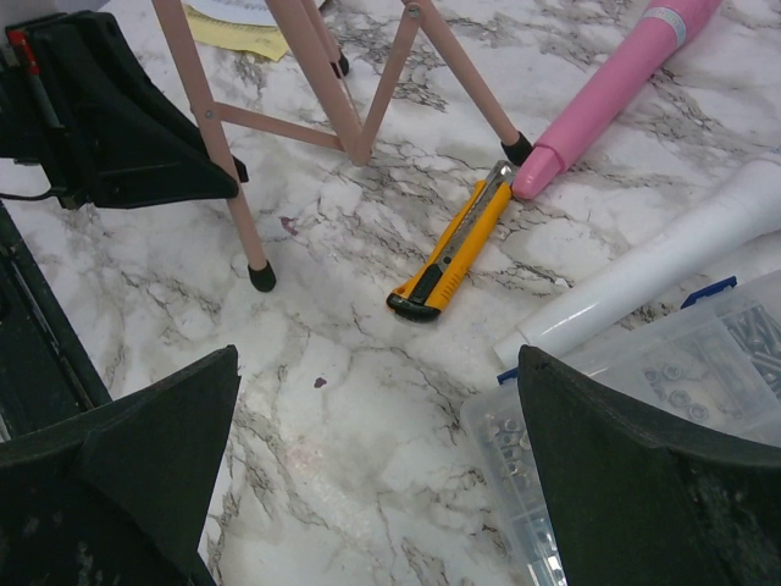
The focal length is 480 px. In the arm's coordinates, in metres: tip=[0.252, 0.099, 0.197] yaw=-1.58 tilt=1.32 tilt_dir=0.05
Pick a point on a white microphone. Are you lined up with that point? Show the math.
White microphone: pixel (745, 210)
Where the gripper would land, going straight down: (456, 443)
Offset right in the picture ≈ 0.187 m
Offset up in the picture ≈ 0.119 m
Picture right, in the arm's axes = (cos(yaw), sin(yaw)) = (cos(-1.58), sin(-1.58)) = (-0.009, -1.000)
Picture up, in the arm's axes = (-sin(yaw), cos(yaw)) = (1.000, -0.009)
Move = offset right × picture right + offset up × picture up = 0.187 × (-0.009, -1.000) + 0.119 × (1.000, -0.009) = (0.117, -0.188) m
Target = tip + move = (0.252, 0.099) + (0.117, -0.188) = (0.369, -0.089) m
Distance to move = √(0.117² + (-0.188)²) = 0.221 m
Lined up (within 0.02 m)? 0.221 ≥ 0.02, so no
